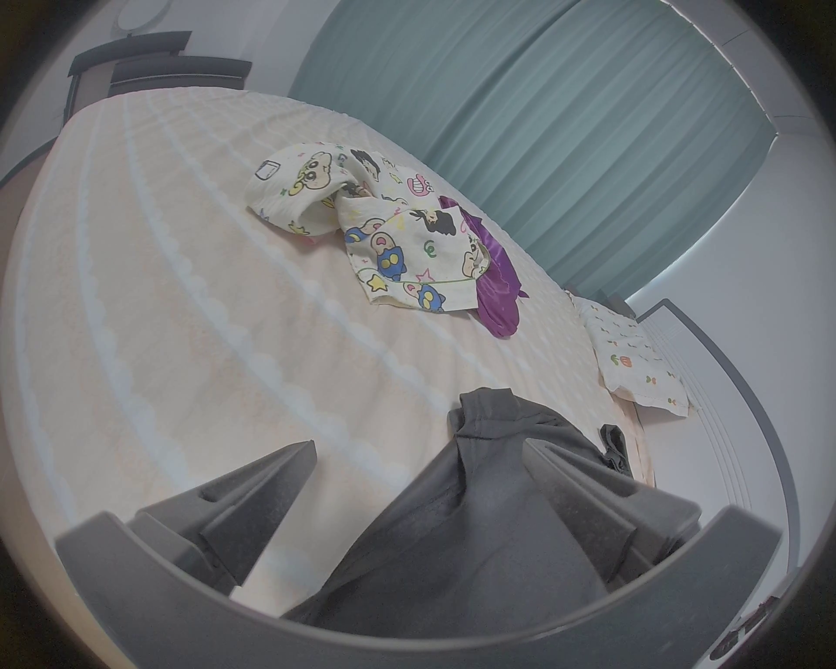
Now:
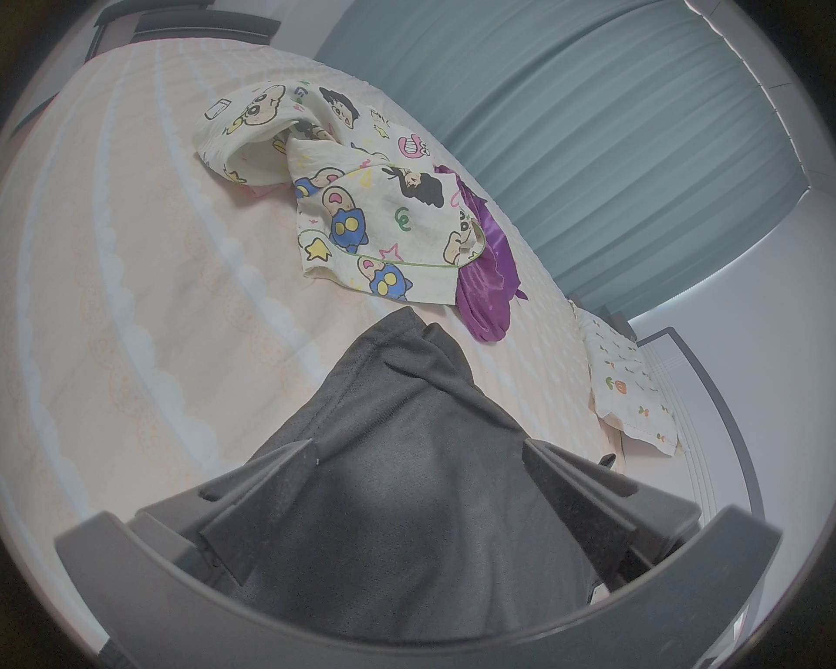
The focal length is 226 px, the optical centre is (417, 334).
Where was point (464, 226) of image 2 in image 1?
[473, 247]
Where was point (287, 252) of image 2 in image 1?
[352, 287]
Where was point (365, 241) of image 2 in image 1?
[404, 270]
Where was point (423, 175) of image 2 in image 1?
[437, 212]
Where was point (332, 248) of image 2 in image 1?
[384, 280]
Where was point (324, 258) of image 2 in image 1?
[384, 288]
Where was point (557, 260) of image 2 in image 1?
[550, 252]
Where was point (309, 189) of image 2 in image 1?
[360, 236]
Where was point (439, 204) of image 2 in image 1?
[453, 233]
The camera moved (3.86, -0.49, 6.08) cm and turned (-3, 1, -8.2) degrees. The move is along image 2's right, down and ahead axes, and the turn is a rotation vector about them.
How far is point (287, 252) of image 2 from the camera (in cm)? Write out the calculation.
Match in image 1: (352, 287)
Lens distortion: too large to triangulate
Estimated depth ≈ 14.8 cm
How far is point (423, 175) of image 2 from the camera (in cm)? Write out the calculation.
Match in image 1: (437, 212)
Lens distortion: too large to triangulate
Estimated depth ≈ 19.0 cm
